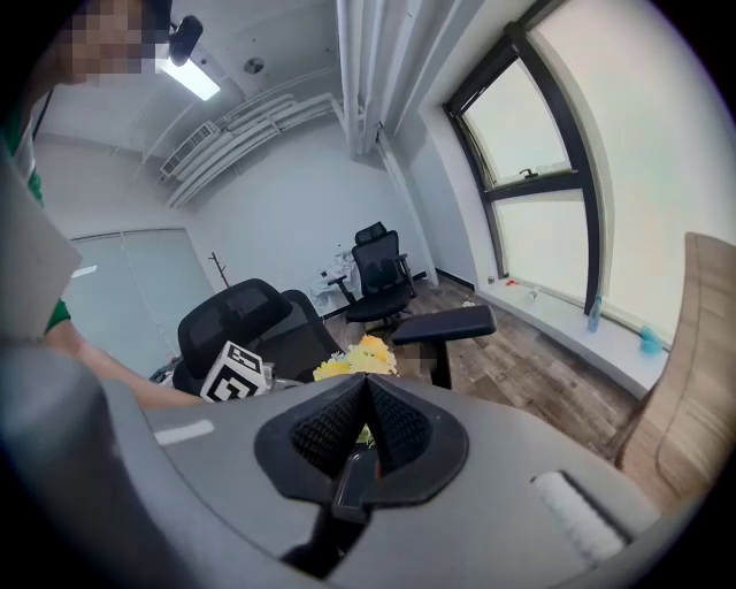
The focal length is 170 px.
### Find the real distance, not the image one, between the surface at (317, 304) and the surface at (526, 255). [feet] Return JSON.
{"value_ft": 7.0}

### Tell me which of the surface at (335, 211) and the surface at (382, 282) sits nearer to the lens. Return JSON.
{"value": "surface at (382, 282)"}

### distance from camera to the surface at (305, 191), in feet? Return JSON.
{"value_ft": 6.8}

